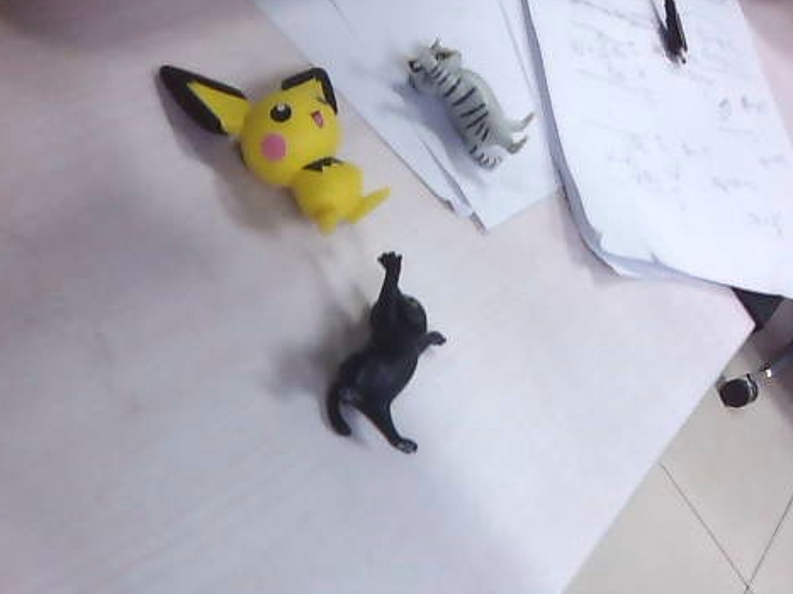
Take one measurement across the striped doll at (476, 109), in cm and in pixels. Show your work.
Physical size ≈ 5.8 cm
Edges: (417, 50), (517, 150)
Apparent size = √((517 - 417)² + (150 - 50)²) = 141 px
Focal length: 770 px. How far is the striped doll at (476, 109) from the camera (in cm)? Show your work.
Distance from the camera = focal length × physical size / apparent size = 770 × 5.8 / 141 = 31.7 cm
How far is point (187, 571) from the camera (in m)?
0.20
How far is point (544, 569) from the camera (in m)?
0.27
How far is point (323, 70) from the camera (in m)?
0.28
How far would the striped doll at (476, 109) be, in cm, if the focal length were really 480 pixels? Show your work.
Distance from the camera = focal length × physical size / apparent size = 480 × 5.8 / 141 = 19.7 cm
